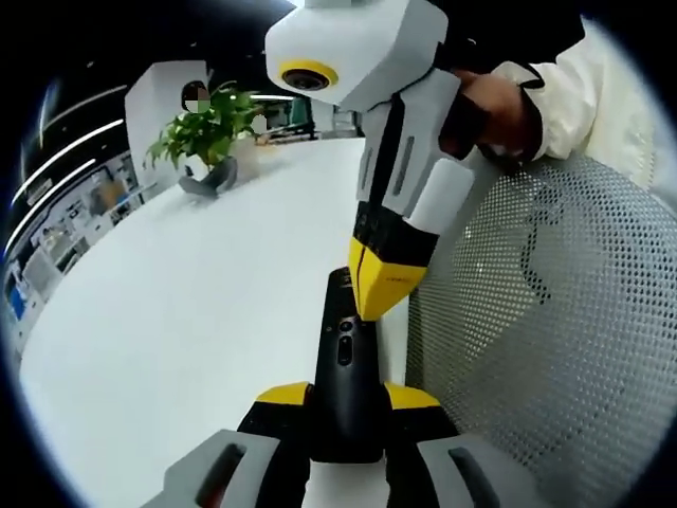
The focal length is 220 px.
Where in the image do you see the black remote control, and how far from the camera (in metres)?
(344, 365), 0.111 metres

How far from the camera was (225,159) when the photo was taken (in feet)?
1.595

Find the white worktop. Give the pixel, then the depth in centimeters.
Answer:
[180, 307], 18.1 centimeters

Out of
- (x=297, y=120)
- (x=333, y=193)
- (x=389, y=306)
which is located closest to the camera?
(x=389, y=306)

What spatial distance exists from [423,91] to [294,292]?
176 mm

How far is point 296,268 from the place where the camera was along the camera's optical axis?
22.0cm

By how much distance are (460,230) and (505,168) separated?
7.0cm

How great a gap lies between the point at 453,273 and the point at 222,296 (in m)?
0.213

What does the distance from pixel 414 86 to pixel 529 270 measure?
0.123 meters

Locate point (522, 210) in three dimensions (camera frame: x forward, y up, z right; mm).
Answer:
(119, 44, 122)

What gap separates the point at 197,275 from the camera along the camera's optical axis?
0.221m

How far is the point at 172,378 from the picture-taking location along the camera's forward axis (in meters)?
0.120

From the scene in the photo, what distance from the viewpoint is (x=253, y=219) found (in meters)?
0.326

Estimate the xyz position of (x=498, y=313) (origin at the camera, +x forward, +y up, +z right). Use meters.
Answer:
(0.121, -0.027, 0.097)

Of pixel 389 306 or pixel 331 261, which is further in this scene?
pixel 331 261

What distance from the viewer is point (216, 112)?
15.27 inches

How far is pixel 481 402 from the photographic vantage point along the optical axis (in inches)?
4.01

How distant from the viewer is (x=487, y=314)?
130 mm

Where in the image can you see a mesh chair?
(540, 349)

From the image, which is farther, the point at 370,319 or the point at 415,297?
the point at 415,297
